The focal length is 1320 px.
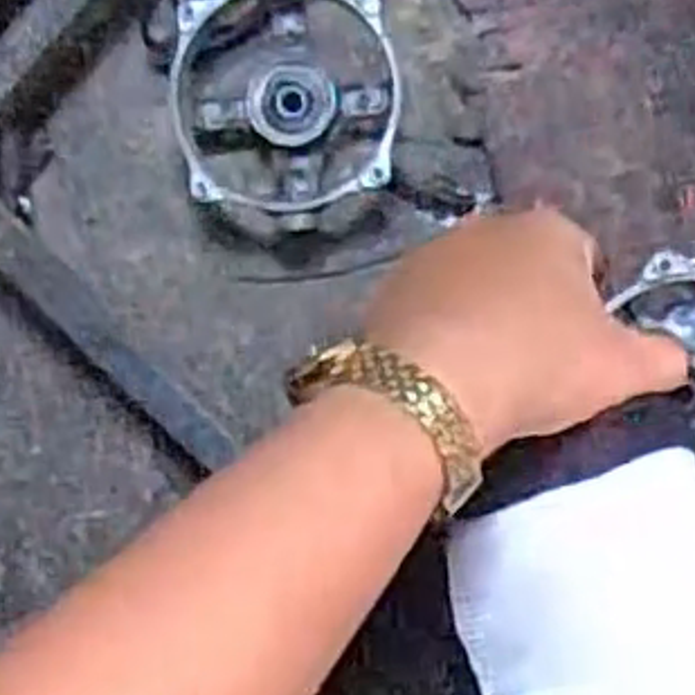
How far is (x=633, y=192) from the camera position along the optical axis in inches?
19.42

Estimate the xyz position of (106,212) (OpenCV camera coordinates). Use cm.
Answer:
(-9.5, -5.4, 52.4)

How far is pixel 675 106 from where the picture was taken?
0.491 m

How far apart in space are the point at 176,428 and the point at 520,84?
182mm

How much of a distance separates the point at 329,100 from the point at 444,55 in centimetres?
5.5

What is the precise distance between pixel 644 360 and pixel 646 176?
110 millimetres

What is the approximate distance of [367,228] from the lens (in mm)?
519

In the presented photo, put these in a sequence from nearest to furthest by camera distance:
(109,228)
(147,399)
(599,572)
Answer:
(599,572), (147,399), (109,228)

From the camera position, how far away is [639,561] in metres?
0.411

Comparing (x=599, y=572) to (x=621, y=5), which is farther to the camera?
(x=621, y=5)

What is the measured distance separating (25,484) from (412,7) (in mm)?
243

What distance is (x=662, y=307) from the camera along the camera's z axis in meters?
0.456

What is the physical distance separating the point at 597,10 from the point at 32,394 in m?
0.265

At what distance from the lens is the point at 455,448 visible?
33.0cm

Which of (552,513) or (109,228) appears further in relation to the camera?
(109,228)

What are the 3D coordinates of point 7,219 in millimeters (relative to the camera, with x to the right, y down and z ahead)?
(-125, -47, 486)

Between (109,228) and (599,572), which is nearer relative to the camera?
(599,572)

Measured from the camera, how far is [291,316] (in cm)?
52.1

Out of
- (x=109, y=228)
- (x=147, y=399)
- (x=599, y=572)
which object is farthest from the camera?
(x=109, y=228)

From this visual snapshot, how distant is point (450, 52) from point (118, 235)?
0.490 ft

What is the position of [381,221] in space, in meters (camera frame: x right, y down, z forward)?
(0.013, -0.050, 0.518)

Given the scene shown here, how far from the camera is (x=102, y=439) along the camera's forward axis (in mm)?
521

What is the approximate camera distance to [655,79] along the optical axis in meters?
0.491
